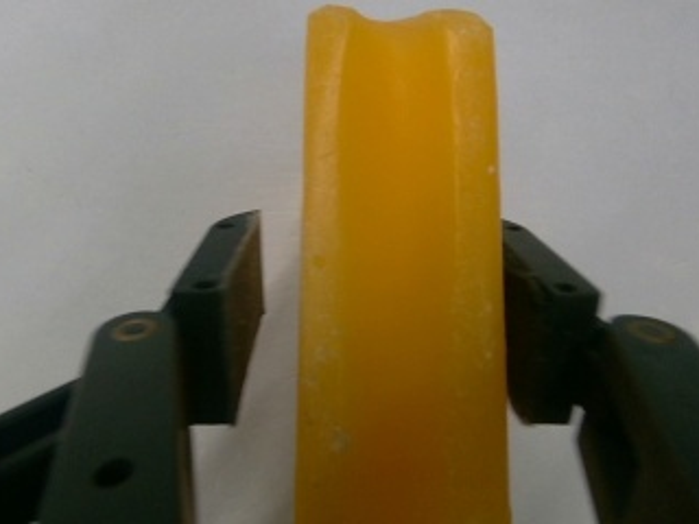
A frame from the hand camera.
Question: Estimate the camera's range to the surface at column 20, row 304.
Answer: Its depth is about 13.0 centimetres.

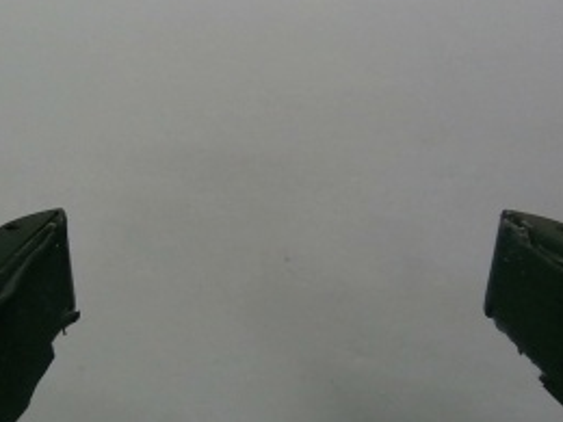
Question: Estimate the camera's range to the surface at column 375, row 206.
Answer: Its depth is about 17.8 centimetres.

